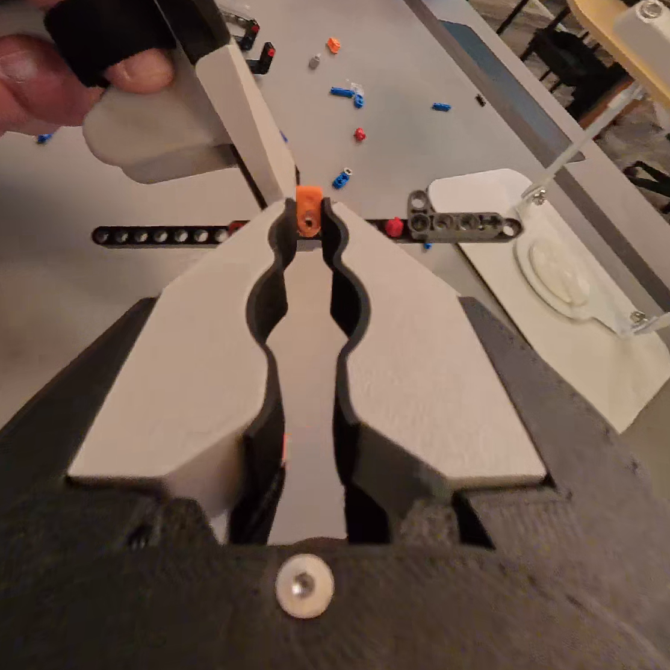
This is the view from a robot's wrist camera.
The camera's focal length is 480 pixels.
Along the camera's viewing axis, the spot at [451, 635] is five centimetres out.
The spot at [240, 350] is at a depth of eight centimetres.
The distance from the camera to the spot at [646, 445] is thirty-seven centimetres.
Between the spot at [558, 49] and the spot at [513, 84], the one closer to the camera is the spot at [513, 84].
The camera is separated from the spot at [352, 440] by eight centimetres.
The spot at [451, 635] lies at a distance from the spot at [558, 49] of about two hundred thirty centimetres.
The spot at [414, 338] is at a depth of nine centimetres.
